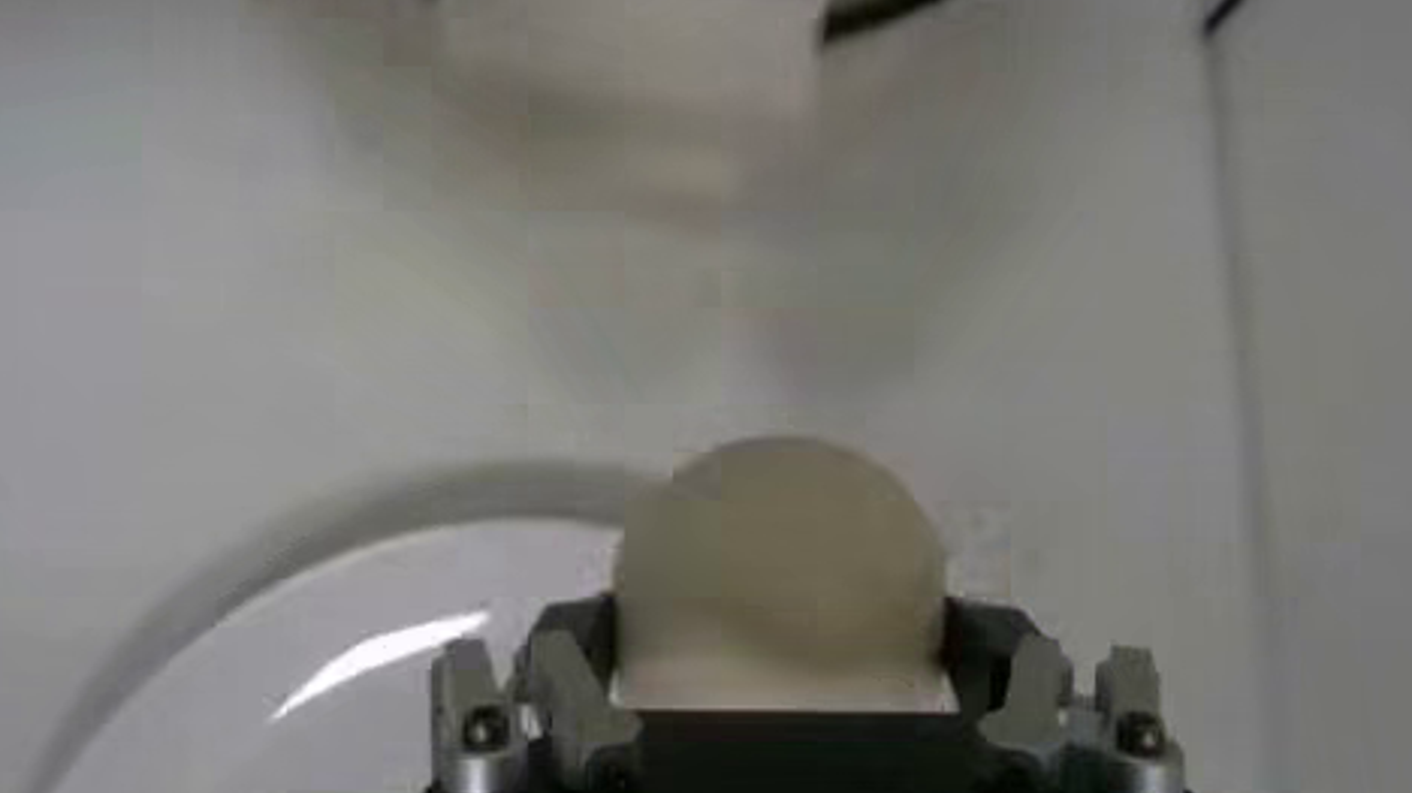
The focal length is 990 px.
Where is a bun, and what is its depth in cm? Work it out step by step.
Pixel: (776, 559)
Opposite edges: (616, 574), (945, 574)
Apparent span = 945 - 616 = 329 px
True span ≈ 7.4 cm
Distance = focal length · true span / apparent span = 990 · 7.4 / 329 = 22.3 cm
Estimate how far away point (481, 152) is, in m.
0.419
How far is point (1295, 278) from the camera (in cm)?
43.4
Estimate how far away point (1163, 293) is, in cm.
48.4
